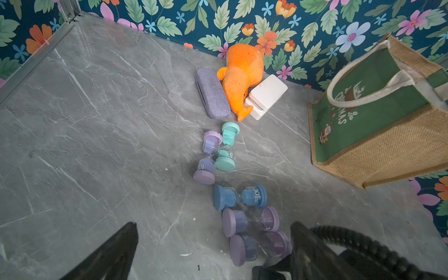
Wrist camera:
How far is the teal hourglass at pixel (227, 147) laterally from where the fingertips are? Measure in meters. 0.027 metres to the right
What distance along the pointing axis separates the jaws from the teal hourglass at pixel (227, 147)? Measure in meters. 0.268 metres
